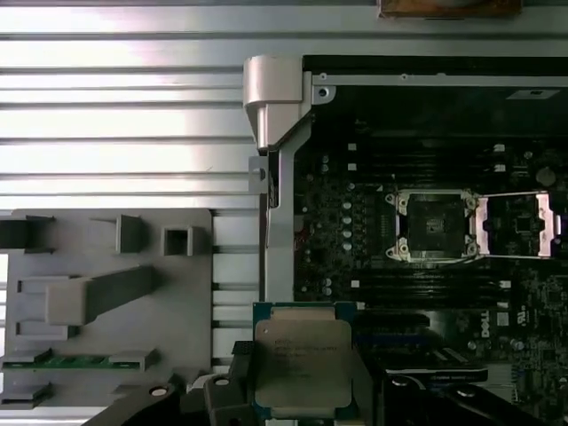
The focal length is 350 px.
How far from the grey holder tray at column 106, row 294 is the open socket at column 439, row 227 (cm)? roughly 31.2cm
distance from camera to the open socket at column 439, row 227 (cm)? roughly 35.7cm
Work out how far the grey holder tray at column 106, row 294 is from the camera's viewpoint. Give it in cm. roughly 26.8cm
Let me check the distance from the case wall at column 279, row 203 to the cpu at column 303, row 360. Give it in cm. roughly 10.4cm
Order the point at column 391, row 159 and the case wall at column 279, row 203 by distance to the camera: which is closest? the case wall at column 279, row 203
Checking: how far is the point at column 64, row 158 from the point at column 397, row 284 (cm)? roughly 38.3cm
Give me the range from the camera to the cpu at column 303, row 360. Give it in cm. roughly 15.2cm
